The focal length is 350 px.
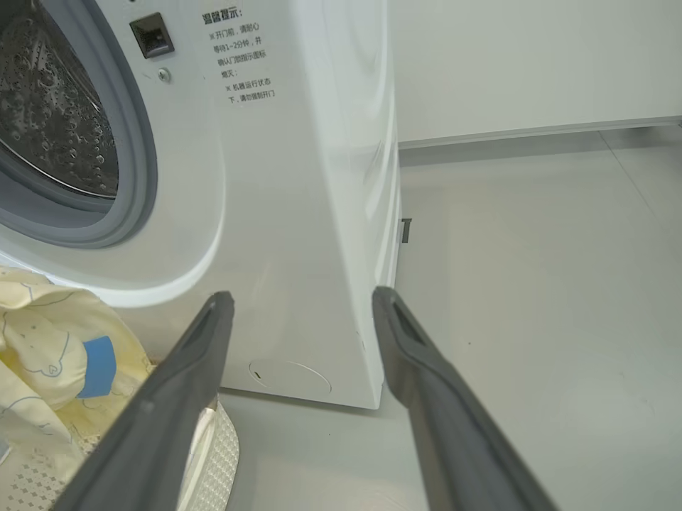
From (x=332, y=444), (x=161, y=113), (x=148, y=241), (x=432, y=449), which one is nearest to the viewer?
(x=432, y=449)

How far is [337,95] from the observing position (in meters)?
0.22

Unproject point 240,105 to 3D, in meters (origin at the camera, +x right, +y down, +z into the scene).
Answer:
(-0.056, -0.083, 0.186)

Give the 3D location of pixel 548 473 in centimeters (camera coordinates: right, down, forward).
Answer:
(21.1, 22.4, 37.0)

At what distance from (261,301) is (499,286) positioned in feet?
1.31

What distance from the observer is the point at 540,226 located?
0.63 meters

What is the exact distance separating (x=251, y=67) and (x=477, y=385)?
0.44 metres

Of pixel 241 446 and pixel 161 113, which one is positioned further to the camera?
pixel 241 446

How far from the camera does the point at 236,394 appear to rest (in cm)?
47.9

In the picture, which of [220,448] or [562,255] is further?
[562,255]

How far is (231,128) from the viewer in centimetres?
19.6

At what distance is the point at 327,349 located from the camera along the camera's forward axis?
335 millimetres

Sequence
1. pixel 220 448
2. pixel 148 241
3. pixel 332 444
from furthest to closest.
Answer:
pixel 332 444 → pixel 220 448 → pixel 148 241

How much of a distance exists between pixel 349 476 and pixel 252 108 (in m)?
0.39

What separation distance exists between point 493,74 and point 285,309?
0.59 meters

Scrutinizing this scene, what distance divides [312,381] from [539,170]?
0.63 metres

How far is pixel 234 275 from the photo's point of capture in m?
0.29

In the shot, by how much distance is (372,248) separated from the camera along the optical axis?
35.3 centimetres

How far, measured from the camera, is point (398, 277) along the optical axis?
59.8cm

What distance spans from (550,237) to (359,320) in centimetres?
46.0

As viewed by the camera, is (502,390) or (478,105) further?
(478,105)

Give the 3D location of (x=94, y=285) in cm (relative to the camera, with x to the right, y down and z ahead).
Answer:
(-28.4, 3.5, 36.9)

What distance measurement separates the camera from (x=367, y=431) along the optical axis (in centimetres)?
42.2
